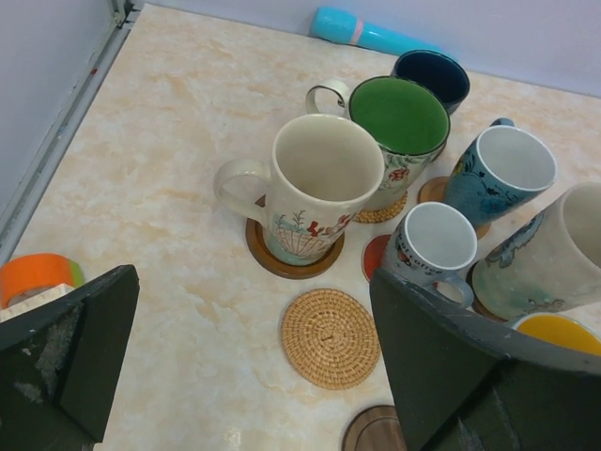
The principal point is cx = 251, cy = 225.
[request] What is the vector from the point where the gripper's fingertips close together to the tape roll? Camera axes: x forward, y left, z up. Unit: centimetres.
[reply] [20.5, 19.2, -2.2]
